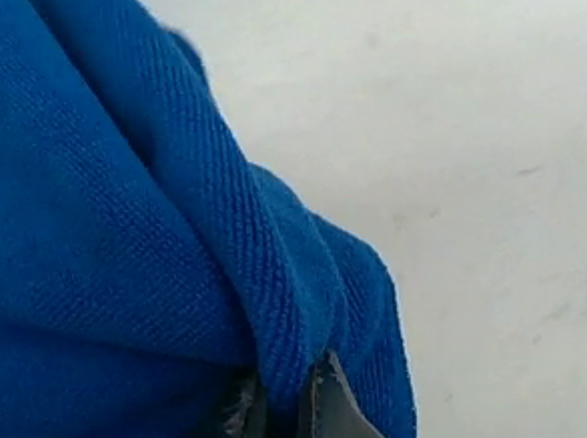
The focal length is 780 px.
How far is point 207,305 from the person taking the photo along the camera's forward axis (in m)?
0.151

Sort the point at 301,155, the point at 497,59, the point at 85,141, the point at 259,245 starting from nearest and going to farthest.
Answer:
the point at 259,245 → the point at 85,141 → the point at 301,155 → the point at 497,59

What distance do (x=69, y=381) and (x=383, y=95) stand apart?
15.5 centimetres

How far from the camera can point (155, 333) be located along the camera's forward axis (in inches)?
6.20

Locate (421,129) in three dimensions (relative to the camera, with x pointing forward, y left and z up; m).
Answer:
(0.284, -0.047, 0.033)

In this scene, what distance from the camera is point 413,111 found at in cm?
28.3

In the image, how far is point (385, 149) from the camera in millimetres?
277

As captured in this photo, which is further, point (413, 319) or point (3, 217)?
point (413, 319)

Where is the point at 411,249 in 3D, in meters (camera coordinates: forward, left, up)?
(0.280, -0.043, -0.011)

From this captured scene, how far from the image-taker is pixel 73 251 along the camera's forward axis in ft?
0.544

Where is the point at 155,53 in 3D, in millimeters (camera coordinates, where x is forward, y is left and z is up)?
(170, 29, 36)

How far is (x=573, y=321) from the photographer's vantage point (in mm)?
308

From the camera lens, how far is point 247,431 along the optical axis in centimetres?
10.2

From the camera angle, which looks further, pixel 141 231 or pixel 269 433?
pixel 141 231

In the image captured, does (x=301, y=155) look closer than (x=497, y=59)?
Yes

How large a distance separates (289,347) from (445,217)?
6.50 inches

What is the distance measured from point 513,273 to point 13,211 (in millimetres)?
193

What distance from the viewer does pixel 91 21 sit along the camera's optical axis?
179mm

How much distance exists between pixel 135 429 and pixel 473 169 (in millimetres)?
171

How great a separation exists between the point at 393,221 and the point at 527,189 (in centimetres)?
6.3

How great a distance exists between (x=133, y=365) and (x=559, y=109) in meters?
0.214

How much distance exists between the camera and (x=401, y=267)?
10.94 inches

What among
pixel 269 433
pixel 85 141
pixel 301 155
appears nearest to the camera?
pixel 269 433
